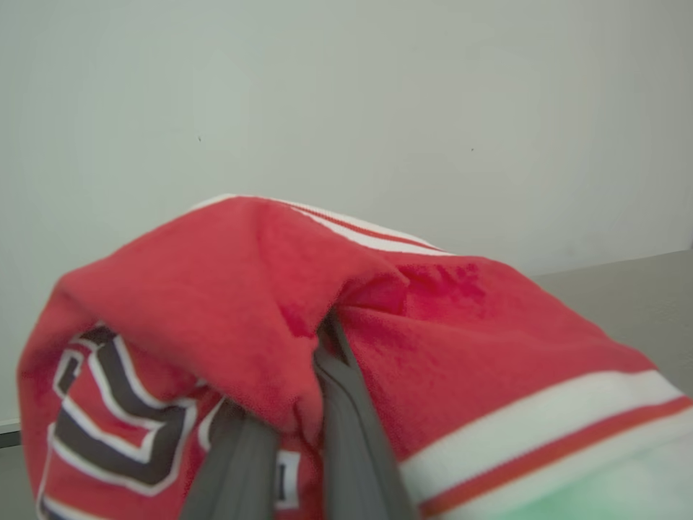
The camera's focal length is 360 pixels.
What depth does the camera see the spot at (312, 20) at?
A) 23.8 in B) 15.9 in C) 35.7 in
A)
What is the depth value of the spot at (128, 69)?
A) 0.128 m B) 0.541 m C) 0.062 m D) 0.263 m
B)
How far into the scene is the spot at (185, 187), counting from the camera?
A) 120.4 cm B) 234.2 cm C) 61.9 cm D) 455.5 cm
C)
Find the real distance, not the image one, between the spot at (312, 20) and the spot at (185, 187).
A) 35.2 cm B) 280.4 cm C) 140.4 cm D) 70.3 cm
A)
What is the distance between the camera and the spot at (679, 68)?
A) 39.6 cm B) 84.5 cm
B)
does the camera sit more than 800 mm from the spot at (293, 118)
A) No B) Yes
A)
